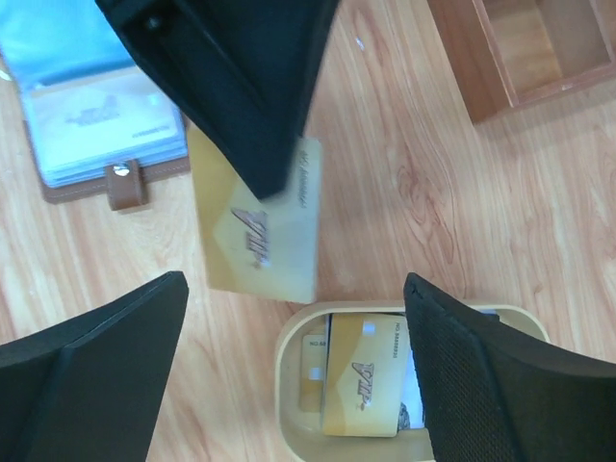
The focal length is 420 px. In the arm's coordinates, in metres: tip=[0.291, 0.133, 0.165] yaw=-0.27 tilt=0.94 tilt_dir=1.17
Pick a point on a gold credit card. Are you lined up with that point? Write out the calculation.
Gold credit card: pixel (258, 235)
Where the gripper would land if lowered straight down: (278, 277)
Offset right in the picture ≈ -0.010 m
Offset up in the picture ≈ 0.019 m
Picture right, in the arm's axes = (cos(yaw), sin(yaw)) = (cos(-0.27), sin(-0.27)) = (0.964, -0.267)
Picture up, in the arm's axes = (-sin(yaw), cos(yaw)) = (0.267, 0.964)
Move = offset right * picture right + offset up * picture up = -0.010 * (0.964, -0.267) + 0.019 * (0.267, 0.964) = (-0.005, 0.021) m
Target = tip + move = (0.291, 0.133) + (-0.005, 0.021) = (0.286, 0.154) m
Distance to move = sqrt((-0.005)^2 + 0.021^2) = 0.022 m
Lined up (within 0.02 m)? 0.022 >= 0.02, so no
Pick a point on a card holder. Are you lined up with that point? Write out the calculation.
Card holder: pixel (105, 134)
Where the gripper would land if lowered straight down: (278, 277)
Offset right in the picture ≈ -0.103 m
Offset up in the picture ≈ 0.088 m
Picture right, in the arm's axes = (cos(yaw), sin(yaw)) = (cos(-0.27), sin(-0.27)) = (0.964, -0.267)
Picture up, in the arm's axes = (-sin(yaw), cos(yaw)) = (0.267, 0.964)
Move = offset right * picture right + offset up * picture up = -0.103 * (0.964, -0.267) + 0.088 * (0.267, 0.964) = (-0.076, 0.112) m
Target = tip + move = (0.291, 0.133) + (-0.076, 0.112) = (0.215, 0.245) m
Distance to move = sqrt((-0.076)^2 + 0.112^2) = 0.135 m
Lined up (within 0.02 m)? 0.135 >= 0.02, so no
